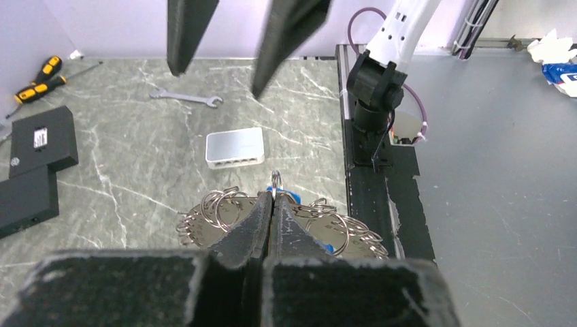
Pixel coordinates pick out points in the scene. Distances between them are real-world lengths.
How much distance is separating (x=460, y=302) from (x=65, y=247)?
578 mm

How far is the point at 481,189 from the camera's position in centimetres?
48.8

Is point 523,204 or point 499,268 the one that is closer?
point 499,268

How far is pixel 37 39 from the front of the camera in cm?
69.0

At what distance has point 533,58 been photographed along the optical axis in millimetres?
694

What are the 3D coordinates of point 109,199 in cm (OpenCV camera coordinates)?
(-30.5, 5.9, 49.7)

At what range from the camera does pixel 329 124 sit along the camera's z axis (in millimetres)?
591

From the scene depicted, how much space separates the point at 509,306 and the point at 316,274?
483 mm

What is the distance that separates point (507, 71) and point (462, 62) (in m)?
0.098

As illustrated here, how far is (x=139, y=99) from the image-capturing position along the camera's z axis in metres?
0.653

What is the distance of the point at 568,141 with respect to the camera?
1.789 feet

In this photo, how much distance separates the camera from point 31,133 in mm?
566

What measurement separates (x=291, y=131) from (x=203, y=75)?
0.281 meters

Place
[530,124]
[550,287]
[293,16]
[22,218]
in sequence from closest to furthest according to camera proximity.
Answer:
1. [293,16]
2. [550,287]
3. [22,218]
4. [530,124]

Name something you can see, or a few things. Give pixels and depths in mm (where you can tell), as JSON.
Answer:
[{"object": "wrench", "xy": [185, 99], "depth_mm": 646}, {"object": "keyring", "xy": [275, 181]}]

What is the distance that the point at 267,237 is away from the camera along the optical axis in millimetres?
93

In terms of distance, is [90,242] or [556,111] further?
[556,111]

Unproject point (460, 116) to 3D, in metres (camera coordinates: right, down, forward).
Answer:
(0.350, -0.100, 0.591)
